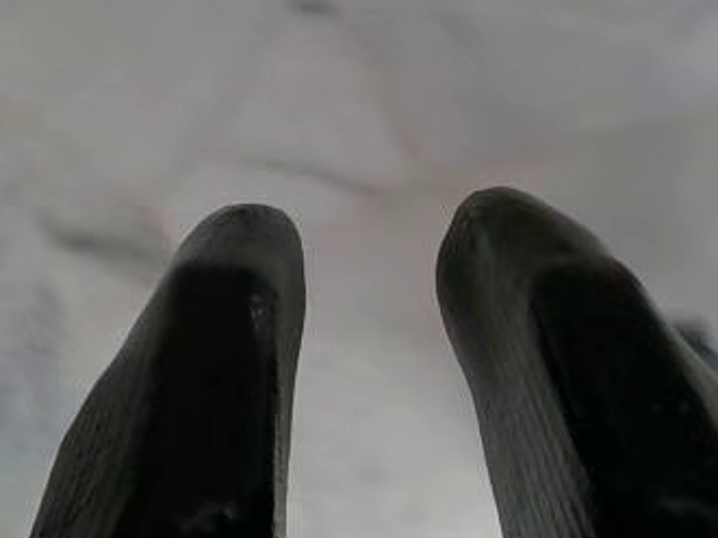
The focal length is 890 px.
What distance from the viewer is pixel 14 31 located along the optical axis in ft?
2.50

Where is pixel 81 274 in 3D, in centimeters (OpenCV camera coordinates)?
(-23.0, 0.4, 72.0)

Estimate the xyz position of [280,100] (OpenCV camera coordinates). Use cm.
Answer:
(-6.1, -13.1, 67.2)

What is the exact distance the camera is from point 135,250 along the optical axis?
703 millimetres

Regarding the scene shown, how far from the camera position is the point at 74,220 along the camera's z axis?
723mm

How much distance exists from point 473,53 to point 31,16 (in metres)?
0.40

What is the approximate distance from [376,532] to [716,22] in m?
0.45

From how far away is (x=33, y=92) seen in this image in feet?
2.47

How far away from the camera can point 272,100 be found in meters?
0.67

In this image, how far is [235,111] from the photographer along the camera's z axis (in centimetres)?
68.3

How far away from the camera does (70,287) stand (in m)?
0.72

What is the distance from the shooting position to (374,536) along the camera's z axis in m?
0.69

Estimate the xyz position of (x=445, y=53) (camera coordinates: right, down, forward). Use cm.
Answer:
(6.5, -16.3, 65.4)

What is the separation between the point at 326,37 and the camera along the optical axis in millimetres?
669
